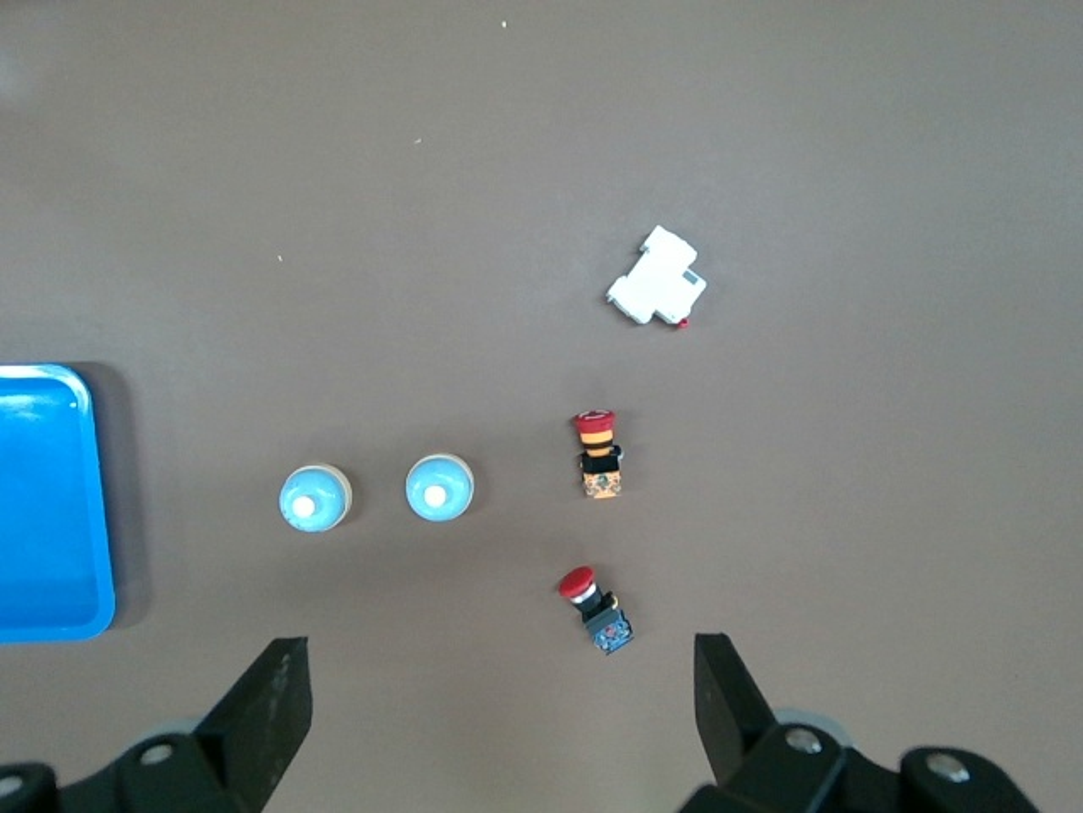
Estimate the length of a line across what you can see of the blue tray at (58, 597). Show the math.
Real span: about 26.8 cm
Opposite edges: (57, 366), (57, 641)
Apparent span = 641 - 366 = 275 px
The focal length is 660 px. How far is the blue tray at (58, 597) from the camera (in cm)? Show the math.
Distance from the camera = focal length * real span / apparent span = 660 * 26.8 / 275 = 64.3 cm
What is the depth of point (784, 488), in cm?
62.4
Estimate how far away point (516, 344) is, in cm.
61.2
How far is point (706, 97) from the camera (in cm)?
58.4
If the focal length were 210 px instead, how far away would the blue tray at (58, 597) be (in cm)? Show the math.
Distance from the camera = focal length * real span / apparent span = 210 * 26.8 / 275 = 20.5 cm
